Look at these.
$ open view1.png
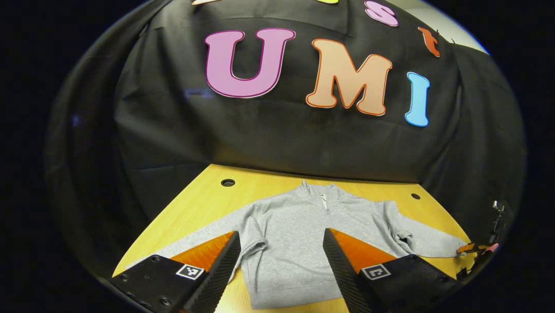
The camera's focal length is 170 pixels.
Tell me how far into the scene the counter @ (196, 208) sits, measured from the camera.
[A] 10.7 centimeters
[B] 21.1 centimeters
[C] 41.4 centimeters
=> [C] 41.4 centimeters
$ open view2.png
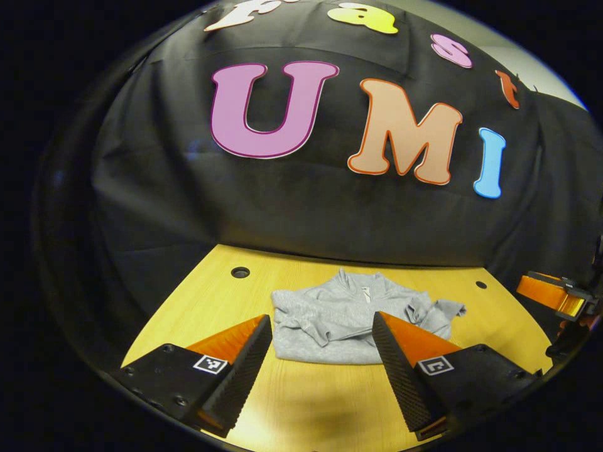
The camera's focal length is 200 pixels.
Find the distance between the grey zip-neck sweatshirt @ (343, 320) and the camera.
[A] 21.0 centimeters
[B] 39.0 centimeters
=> [B] 39.0 centimeters
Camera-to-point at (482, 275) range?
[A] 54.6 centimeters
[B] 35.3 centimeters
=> [A] 54.6 centimeters
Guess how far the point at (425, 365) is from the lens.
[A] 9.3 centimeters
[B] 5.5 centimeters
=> [B] 5.5 centimeters
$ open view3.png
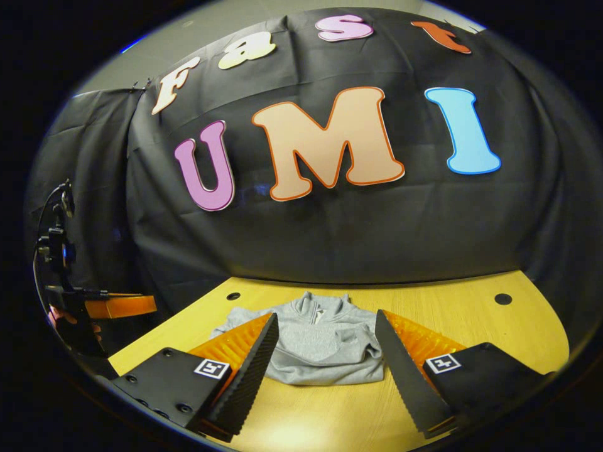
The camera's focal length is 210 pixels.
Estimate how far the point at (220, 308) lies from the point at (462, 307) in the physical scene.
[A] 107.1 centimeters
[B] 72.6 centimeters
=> [B] 72.6 centimeters
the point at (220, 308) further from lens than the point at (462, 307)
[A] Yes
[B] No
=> [A] Yes
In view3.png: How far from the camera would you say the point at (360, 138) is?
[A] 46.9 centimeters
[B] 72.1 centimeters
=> [A] 46.9 centimeters
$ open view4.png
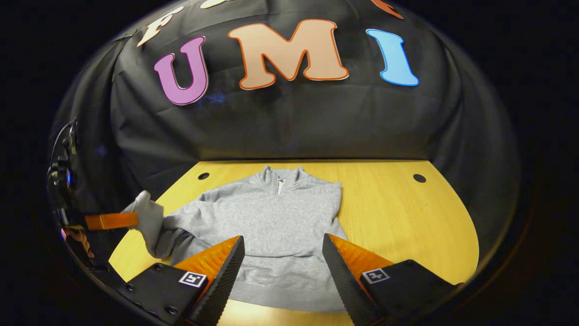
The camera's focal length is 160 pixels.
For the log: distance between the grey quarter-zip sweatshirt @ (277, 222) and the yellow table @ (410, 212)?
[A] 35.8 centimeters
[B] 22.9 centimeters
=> [A] 35.8 centimeters
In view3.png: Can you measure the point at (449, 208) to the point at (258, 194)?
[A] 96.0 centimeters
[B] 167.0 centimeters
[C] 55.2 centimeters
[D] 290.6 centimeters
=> [C] 55.2 centimeters
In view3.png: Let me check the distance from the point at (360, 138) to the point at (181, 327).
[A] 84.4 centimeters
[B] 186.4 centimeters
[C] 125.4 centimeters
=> [A] 84.4 centimeters
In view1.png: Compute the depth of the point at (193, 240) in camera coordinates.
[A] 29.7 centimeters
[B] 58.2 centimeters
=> [A] 29.7 centimeters
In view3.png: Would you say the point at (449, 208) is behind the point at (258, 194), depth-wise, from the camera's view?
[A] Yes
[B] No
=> [B] No
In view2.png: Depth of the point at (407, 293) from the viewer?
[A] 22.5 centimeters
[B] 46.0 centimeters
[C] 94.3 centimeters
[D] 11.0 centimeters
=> [B] 46.0 centimeters
